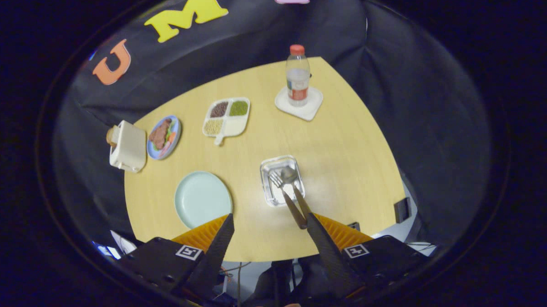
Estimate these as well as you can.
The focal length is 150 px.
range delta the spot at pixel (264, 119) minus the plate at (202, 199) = 76 mm.
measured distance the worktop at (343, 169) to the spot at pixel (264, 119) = 284 mm.
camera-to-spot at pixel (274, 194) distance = 338 mm.
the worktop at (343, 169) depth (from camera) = 341 mm.
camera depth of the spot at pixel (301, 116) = 417 mm.
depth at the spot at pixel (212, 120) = 459 mm.
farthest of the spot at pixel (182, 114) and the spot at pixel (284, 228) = The spot at pixel (182, 114).
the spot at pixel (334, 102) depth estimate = 430 mm.
